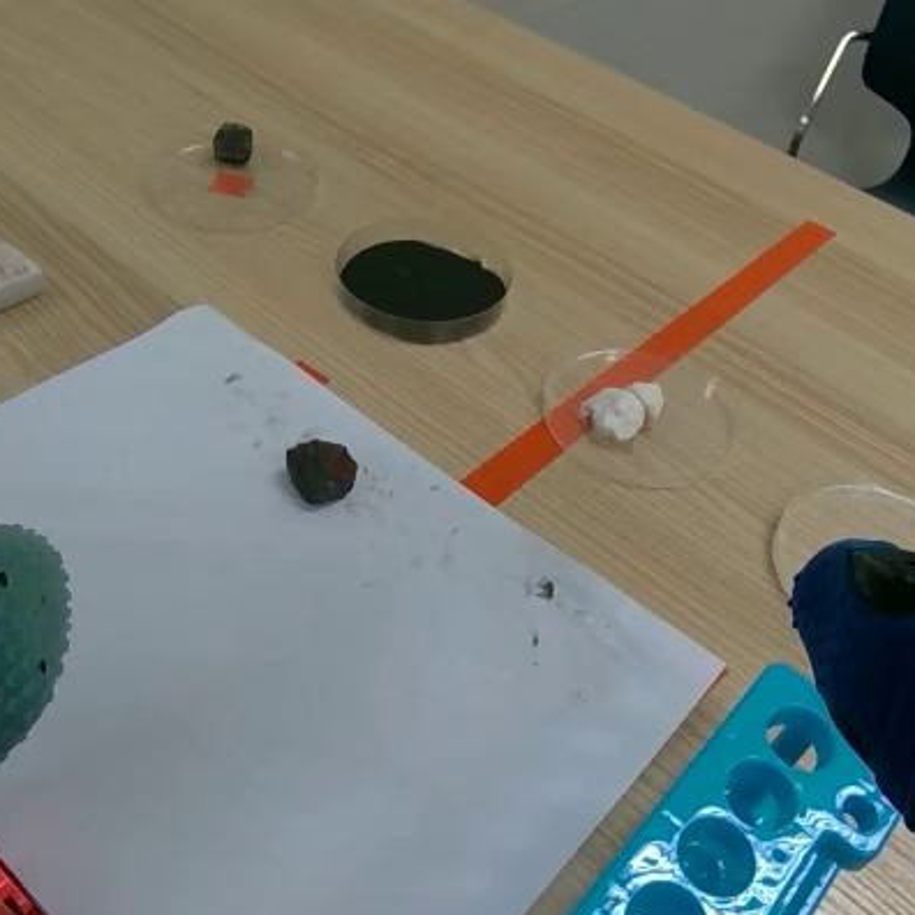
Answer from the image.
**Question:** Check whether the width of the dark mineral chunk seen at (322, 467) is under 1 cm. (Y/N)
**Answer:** N

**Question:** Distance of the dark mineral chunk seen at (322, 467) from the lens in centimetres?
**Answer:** approximately 35.5 cm

